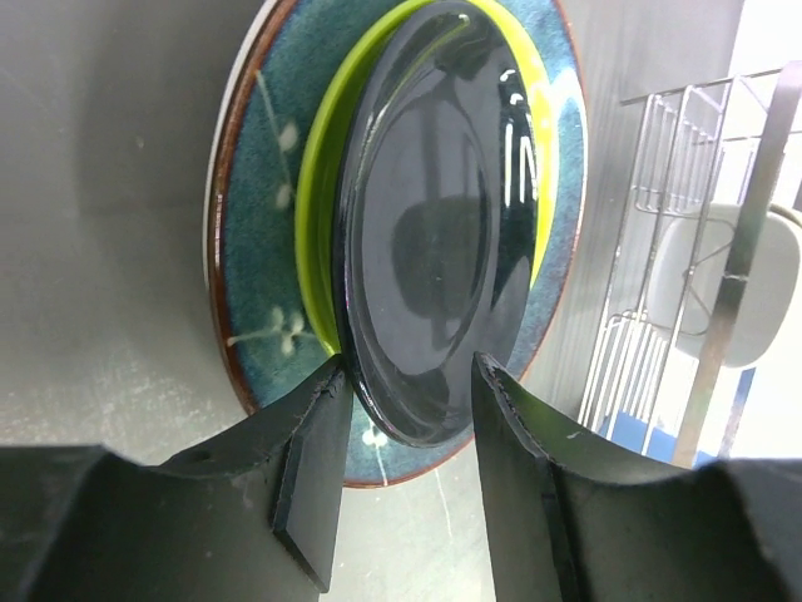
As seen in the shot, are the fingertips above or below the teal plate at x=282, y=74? Below.
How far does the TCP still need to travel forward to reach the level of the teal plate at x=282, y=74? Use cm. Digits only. 4.2
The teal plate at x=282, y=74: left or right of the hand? left
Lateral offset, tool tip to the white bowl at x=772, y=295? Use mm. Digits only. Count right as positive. 211
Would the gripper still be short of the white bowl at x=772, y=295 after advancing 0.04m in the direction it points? Yes.
